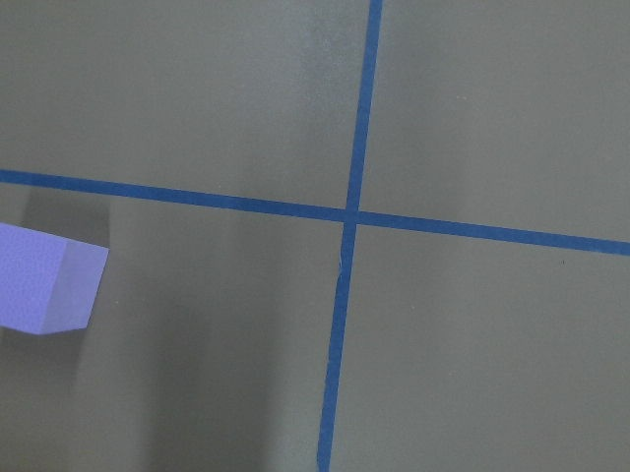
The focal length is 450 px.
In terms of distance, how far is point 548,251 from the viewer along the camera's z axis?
34.6 centimetres

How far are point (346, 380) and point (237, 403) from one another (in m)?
0.082

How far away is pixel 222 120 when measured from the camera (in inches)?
13.90

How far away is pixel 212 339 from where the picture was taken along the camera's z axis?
33.7 cm

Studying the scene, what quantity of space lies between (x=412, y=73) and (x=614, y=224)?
0.195 meters

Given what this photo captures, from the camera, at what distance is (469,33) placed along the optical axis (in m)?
0.363

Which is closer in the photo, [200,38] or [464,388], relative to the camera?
[464,388]

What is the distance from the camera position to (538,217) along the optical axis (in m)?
0.349

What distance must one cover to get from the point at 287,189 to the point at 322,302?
90 millimetres

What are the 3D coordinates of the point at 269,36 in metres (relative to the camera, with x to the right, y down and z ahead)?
(-0.036, -0.157, 0.360)

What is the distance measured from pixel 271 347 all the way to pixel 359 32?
0.838 feet

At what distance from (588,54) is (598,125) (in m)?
0.059

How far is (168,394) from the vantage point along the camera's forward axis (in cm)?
33.3

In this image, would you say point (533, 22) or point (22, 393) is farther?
point (533, 22)

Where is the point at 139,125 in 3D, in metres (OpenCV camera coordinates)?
(-0.136, -0.085, 0.352)

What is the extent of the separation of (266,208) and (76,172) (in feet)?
0.486

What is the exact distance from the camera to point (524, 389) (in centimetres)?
33.6

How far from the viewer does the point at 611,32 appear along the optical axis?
14.33 inches

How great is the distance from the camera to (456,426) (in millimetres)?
333

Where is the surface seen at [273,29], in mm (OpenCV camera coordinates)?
(-33, -163, 361)

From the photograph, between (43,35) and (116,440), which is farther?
(43,35)
